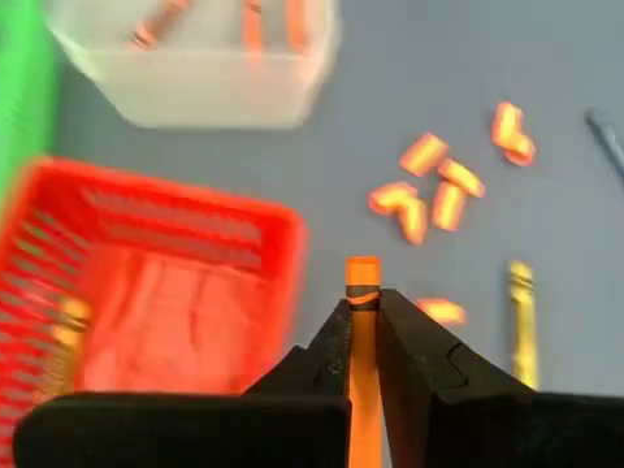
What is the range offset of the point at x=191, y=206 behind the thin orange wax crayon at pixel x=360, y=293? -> Approximately 7.3cm
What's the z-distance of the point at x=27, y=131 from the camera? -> Approximately 19.3cm
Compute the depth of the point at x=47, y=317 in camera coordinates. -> Approximately 18.2cm
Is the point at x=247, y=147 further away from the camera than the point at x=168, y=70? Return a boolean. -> True
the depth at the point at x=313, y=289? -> Approximately 21.7cm
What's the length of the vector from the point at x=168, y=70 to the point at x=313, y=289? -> Approximately 12.5cm
